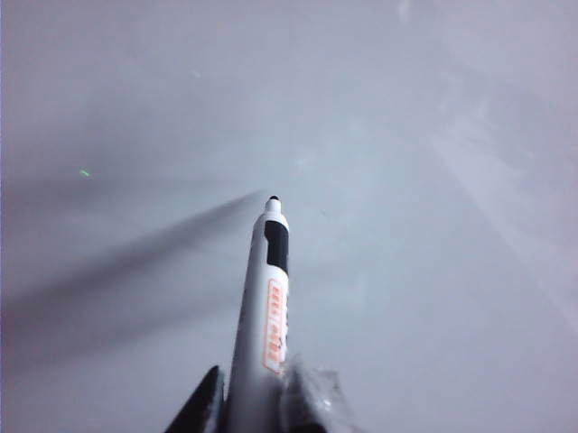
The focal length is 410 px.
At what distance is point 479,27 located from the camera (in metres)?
0.169

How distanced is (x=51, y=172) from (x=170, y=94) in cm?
8.6

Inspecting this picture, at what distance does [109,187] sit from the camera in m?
0.225

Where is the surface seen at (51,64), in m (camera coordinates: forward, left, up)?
(0.201, 0.118, 0.074)

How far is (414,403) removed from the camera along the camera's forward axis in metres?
0.260

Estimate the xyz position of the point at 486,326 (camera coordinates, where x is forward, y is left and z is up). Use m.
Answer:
(0.228, -0.106, -0.061)

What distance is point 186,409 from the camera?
0.081 meters

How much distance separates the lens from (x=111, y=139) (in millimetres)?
212

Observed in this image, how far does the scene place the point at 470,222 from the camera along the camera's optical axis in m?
0.204

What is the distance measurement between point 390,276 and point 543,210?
0.080 metres

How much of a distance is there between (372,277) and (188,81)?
138mm

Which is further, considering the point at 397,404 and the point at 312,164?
the point at 397,404

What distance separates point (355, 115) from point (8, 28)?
0.563 feet

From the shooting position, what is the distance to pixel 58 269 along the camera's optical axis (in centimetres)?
25.6

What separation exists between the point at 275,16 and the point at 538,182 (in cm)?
14.1

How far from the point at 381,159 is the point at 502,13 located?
0.075m

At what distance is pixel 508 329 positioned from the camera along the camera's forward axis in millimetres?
227

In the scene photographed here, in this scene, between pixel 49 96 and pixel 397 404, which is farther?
pixel 397 404

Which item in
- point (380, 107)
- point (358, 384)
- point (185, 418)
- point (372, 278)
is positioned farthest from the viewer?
point (358, 384)

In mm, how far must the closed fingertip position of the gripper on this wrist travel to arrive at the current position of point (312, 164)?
125

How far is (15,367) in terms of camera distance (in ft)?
0.997

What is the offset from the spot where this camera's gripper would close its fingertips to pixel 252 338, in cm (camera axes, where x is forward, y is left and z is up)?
(0.1, 0.1, 0.8)

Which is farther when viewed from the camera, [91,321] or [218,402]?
[91,321]

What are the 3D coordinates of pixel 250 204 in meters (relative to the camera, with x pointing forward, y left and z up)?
(0.217, 0.023, 0.006)

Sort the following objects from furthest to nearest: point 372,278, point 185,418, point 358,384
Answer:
point 358,384
point 372,278
point 185,418

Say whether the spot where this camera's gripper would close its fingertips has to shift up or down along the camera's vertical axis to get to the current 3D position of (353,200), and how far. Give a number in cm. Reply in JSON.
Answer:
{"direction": "up", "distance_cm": 4.4}

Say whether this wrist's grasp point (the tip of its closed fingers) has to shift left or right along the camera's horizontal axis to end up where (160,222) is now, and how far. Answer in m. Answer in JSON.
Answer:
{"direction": "left", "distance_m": 0.066}
